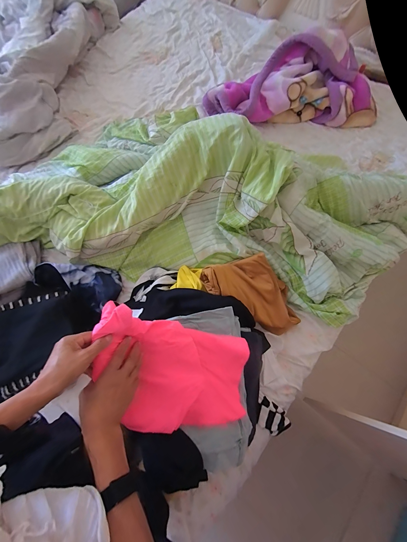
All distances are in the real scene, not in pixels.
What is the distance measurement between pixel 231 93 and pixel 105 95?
58.2 cm

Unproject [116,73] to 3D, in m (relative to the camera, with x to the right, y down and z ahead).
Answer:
(-0.419, -0.957, 1.153)

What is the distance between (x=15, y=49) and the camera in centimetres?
95.1

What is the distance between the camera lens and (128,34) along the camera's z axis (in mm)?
1243

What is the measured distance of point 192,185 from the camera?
736 mm

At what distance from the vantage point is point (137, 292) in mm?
761

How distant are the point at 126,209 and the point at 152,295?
0.275 meters

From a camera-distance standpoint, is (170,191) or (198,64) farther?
(198,64)

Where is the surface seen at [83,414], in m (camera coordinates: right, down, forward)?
(-0.179, 0.214, 0.355)

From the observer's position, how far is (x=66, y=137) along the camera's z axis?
980 mm

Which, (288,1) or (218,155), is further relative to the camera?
(288,1)

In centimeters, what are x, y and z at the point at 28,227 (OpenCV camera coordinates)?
(-56.5, -14.1, 76.9)

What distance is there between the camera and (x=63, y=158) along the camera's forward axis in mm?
876

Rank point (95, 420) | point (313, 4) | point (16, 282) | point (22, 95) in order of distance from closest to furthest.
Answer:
point (95, 420), point (16, 282), point (22, 95), point (313, 4)

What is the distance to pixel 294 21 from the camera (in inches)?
49.16

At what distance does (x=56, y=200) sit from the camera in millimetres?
733

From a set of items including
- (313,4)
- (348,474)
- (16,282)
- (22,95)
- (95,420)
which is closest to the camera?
(95,420)

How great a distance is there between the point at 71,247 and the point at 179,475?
62.9 cm

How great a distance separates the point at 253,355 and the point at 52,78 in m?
1.363

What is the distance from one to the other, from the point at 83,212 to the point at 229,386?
65.7cm

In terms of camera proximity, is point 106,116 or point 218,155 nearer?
point 218,155

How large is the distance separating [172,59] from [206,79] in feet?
0.730

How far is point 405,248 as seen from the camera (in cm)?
78.3
